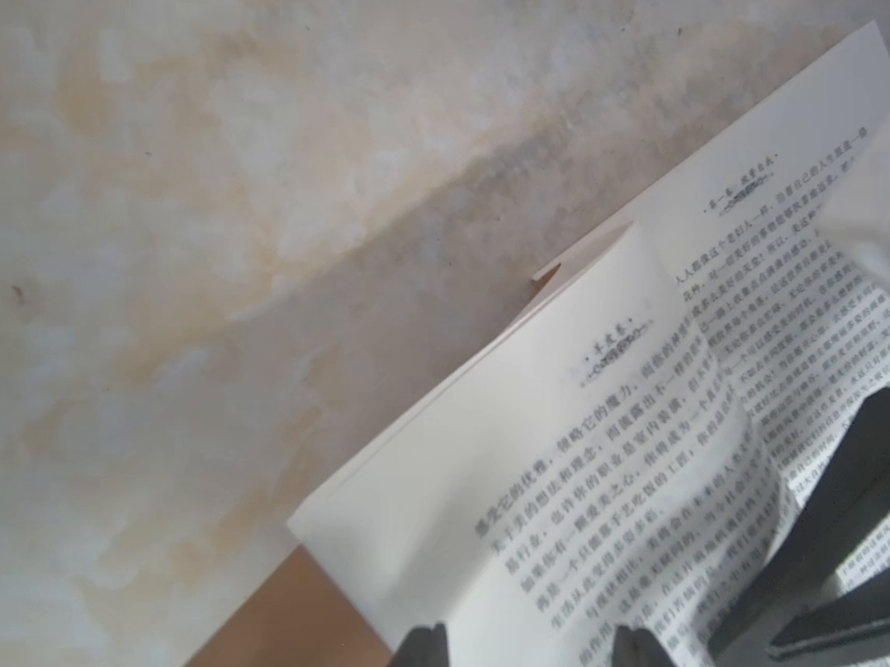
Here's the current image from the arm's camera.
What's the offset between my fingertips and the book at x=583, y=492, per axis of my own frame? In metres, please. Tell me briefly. Should be 0.019 metres to the right, 0.000 metres up and 0.031 metres forward.
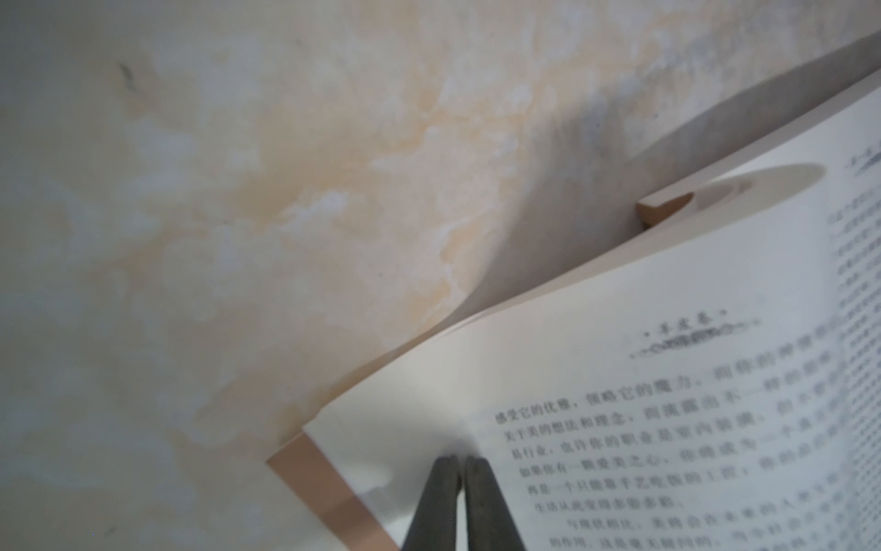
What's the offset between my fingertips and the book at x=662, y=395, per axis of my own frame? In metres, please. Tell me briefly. Should be 0.051 metres to the right, 0.033 metres up and 0.010 metres back.
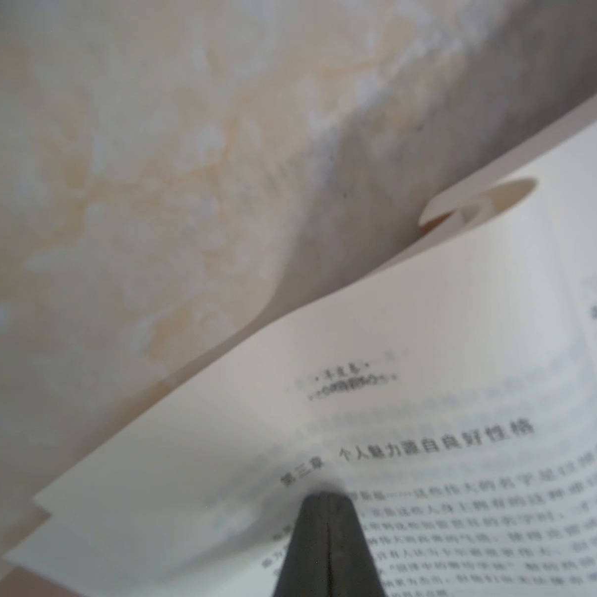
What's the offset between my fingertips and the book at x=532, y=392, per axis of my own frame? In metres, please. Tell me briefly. Should be 0.044 metres to the right, 0.044 metres up and 0.011 metres back.
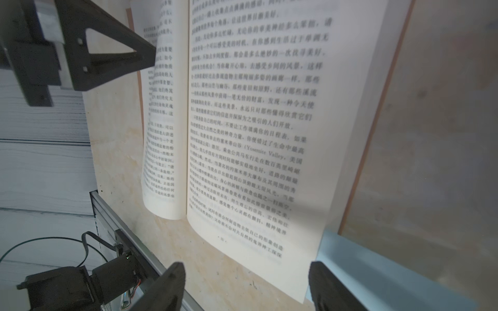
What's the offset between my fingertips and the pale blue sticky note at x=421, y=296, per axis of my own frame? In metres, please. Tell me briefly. Should be 0.082 metres to the right, 0.006 metres down and 0.012 metres back.
